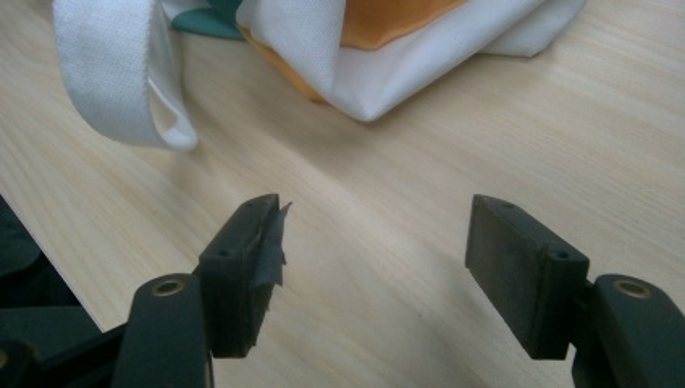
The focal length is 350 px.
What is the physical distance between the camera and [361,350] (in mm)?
114

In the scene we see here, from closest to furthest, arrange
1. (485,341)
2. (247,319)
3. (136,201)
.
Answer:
(247,319) < (485,341) < (136,201)

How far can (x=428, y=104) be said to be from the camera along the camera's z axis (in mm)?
158

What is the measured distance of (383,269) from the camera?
12.6cm

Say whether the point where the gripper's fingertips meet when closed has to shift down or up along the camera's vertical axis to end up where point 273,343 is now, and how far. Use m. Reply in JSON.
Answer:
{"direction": "down", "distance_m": 0.044}

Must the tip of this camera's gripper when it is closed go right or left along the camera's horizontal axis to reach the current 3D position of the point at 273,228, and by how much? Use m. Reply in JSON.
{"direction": "left", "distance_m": 0.026}

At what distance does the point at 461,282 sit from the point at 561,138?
2.97 inches

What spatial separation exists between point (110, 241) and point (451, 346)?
13.7 cm

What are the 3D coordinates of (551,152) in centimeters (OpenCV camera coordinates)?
(8.4, -1.6, 14.0)

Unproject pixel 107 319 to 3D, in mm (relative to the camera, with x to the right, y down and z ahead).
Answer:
(-86, 46, 128)

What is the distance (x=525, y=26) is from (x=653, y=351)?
0.150 m

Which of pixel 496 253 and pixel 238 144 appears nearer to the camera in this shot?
pixel 496 253

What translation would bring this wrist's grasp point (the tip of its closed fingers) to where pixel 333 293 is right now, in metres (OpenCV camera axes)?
(-0.012, 0.029, 0.011)

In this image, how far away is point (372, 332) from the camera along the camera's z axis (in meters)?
0.116

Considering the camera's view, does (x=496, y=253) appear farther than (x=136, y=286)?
No

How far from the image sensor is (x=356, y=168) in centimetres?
14.7

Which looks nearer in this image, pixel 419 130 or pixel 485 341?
pixel 485 341

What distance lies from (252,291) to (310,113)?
108mm

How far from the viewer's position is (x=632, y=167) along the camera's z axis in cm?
13.3

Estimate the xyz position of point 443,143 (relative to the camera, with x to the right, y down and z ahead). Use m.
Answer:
(0.043, -0.021, 0.148)

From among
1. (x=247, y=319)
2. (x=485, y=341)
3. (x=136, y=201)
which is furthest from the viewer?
(x=136, y=201)

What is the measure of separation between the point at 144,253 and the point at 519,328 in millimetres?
133

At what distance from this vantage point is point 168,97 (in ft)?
0.554

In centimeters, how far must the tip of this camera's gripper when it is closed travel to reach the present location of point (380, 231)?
2.2

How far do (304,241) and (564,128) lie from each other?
11.6 centimetres

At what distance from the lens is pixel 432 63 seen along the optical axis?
5.87 inches

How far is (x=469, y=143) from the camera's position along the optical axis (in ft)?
0.482
